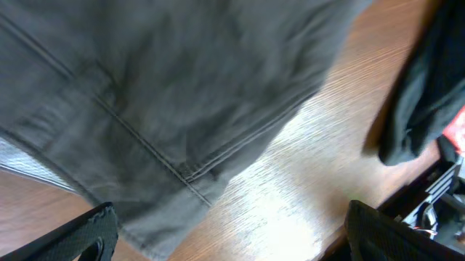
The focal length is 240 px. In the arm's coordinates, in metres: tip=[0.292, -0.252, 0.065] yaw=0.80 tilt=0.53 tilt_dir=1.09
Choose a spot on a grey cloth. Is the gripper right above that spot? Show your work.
Grey cloth: at (155, 87)
Going straight down, the gripper lands at: (176, 150)
Error right in the picture ≈ -0.010 m
Error up in the picture ≈ 0.043 m
Picture right, in the arm's axes = (cos(yaw), sin(yaw)) = (cos(0.80), sin(0.80)) = (0.697, 0.717)
Picture up, in the arm's axes = (-sin(yaw), cos(yaw)) = (-0.717, 0.697)
Move = error right · picture right + error up · picture up = -0.010 · (0.697, 0.717) + 0.043 · (-0.717, 0.697) = (-0.038, 0.023) m
Target = tip + move = (0.292, -0.252) + (-0.038, 0.023) = (0.254, -0.229) m
Distance to move = √((-0.038)² + 0.023²) = 0.044 m
Lined up (within 0.02 m)? 0.044 ≥ 0.02, so no
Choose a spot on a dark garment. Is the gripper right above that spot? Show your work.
Dark garment: at (430, 93)
Going straight down, the gripper lands at: (176, 150)
Error right in the picture ≈ 0.292 m
Error up in the picture ≈ 0.024 m
Picture right, in the arm's axes = (cos(yaw), sin(yaw)) = (cos(0.80), sin(0.80)) = (0.697, 0.717)
Picture up, in the arm's axes = (-sin(yaw), cos(yaw)) = (-0.717, 0.697)
Move = error right · picture right + error up · picture up = 0.292 · (0.697, 0.717) + 0.024 · (-0.717, 0.697) = (0.186, 0.226) m
Target = tip + move = (0.292, -0.252) + (0.186, 0.226) = (0.478, -0.026) m
Distance to move = √(0.186² + 0.226²) = 0.293 m
Lined up (within 0.02 m)? 0.293 ≥ 0.02, so no
